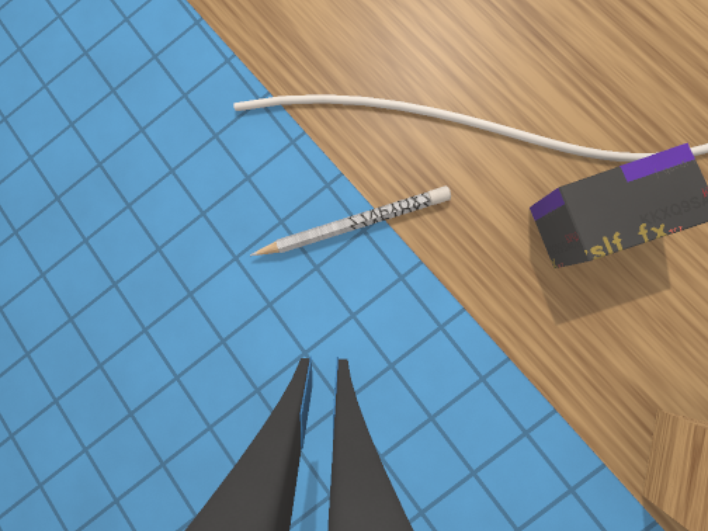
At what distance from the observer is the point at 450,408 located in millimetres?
249

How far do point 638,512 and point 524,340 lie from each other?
12.0cm

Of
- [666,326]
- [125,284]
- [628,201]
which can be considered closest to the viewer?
[628,201]

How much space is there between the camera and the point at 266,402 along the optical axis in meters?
0.260

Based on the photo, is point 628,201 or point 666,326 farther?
point 666,326

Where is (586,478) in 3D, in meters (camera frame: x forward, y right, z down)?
(0.237, 0.144, 0.132)

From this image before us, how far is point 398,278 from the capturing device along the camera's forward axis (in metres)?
0.260

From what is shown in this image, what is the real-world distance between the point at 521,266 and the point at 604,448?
12.3 centimetres

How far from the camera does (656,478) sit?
0.224 meters

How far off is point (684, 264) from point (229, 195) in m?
0.308

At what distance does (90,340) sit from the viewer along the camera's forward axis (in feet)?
0.909

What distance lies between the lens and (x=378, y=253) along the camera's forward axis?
263 mm

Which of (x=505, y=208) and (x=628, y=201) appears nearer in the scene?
(x=628, y=201)

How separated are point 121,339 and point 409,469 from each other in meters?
0.222

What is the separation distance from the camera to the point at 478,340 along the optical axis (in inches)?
9.89

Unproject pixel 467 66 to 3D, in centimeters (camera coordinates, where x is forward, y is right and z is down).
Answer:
(26.9, 8.0, -14.0)

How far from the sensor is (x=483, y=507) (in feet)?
0.790
